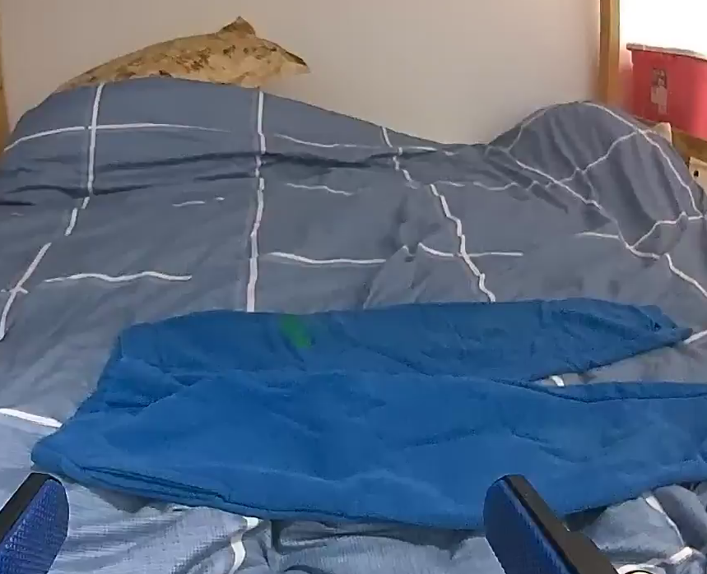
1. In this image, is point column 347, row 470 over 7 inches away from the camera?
Yep
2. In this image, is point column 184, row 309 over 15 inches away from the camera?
Yep
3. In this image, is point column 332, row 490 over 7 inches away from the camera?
Yep
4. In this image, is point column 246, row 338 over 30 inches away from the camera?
Nope
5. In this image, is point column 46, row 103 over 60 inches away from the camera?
Nope
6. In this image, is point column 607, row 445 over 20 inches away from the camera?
Nope
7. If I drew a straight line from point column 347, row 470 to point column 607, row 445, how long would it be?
Around 8.1 inches, point to point.
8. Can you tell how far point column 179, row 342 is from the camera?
I'd estimate 18.5 inches.
